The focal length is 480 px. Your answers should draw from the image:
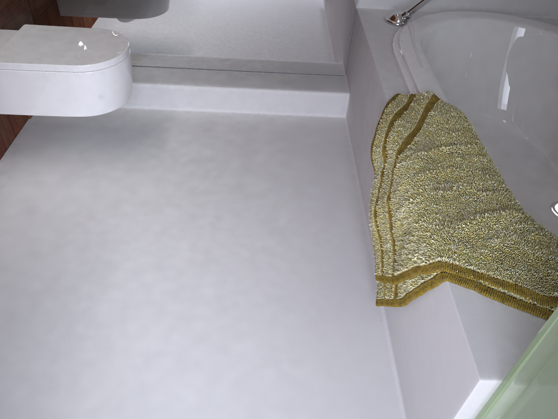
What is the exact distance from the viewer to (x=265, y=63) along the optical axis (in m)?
2.31

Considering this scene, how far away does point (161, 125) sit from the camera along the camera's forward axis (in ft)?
7.19

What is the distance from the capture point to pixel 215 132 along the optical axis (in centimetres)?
217

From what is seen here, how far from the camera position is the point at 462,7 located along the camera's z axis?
2.16 metres

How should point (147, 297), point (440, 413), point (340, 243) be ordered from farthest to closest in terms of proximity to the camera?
point (340, 243) > point (147, 297) > point (440, 413)

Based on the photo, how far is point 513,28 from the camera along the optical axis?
2.04 m

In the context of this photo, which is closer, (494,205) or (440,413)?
(440,413)

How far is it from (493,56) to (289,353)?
1592 millimetres

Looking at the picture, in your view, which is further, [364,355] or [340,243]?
[340,243]

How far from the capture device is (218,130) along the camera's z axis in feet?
7.16

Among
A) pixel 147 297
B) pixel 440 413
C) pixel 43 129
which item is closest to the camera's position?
pixel 440 413

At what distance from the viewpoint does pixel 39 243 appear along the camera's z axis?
1.63 m

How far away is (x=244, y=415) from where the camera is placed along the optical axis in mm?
1240

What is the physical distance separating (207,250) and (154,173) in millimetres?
475

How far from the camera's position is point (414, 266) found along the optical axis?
1121 mm

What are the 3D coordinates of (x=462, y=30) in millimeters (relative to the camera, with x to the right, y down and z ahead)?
(784, -763, 2060)

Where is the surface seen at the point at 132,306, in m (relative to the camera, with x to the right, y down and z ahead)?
(-0.44, 0.29, 1.47)

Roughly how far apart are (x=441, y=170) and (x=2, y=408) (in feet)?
4.13

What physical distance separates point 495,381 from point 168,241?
3.71 ft

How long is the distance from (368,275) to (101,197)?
1019mm

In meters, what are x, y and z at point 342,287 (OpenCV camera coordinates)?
(0.21, 0.25, 1.56)

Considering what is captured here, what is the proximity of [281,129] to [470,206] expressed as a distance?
1238 millimetres

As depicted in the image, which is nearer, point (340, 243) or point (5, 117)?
point (340, 243)
